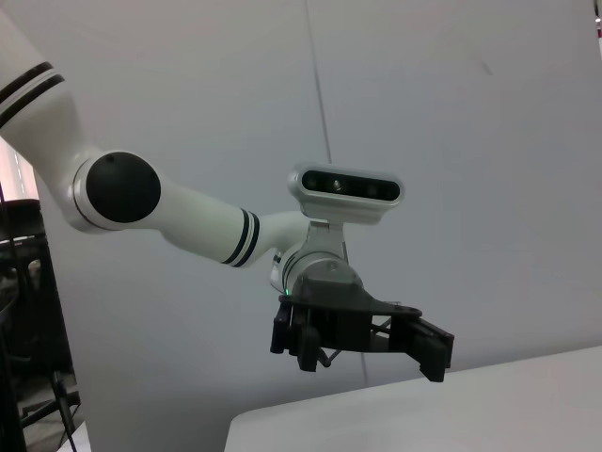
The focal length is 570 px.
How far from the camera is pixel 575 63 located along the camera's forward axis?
0.876 m

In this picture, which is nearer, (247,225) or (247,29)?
(247,225)

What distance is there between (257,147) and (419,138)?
248 mm

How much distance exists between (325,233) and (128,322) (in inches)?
19.00

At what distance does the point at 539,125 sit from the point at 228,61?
0.484 m

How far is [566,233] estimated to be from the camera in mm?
899

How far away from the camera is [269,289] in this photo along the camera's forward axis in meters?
0.878

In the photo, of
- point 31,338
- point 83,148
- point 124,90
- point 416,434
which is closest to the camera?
point 83,148

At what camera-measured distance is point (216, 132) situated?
0.860m

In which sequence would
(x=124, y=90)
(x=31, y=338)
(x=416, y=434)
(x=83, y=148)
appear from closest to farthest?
(x=83, y=148) → (x=416, y=434) → (x=124, y=90) → (x=31, y=338)

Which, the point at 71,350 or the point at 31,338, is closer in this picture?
the point at 71,350

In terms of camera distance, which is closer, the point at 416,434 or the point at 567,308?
the point at 416,434

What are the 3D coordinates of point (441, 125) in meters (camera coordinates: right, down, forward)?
(0.206, -0.156, 0.877)

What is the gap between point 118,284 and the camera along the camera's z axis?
0.862 meters

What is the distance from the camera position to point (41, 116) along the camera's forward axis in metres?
0.479

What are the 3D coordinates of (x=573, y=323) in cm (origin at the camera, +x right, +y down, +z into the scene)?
(42.0, 15.2, 91.0)

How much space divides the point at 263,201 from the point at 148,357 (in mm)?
295

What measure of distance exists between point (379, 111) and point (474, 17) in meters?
0.198

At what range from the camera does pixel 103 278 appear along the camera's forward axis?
0.860 m

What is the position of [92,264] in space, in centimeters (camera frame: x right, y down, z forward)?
(-32.1, 5.5, 85.8)

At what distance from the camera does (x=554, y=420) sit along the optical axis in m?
0.688

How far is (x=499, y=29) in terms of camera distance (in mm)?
867

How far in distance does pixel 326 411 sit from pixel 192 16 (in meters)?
0.608
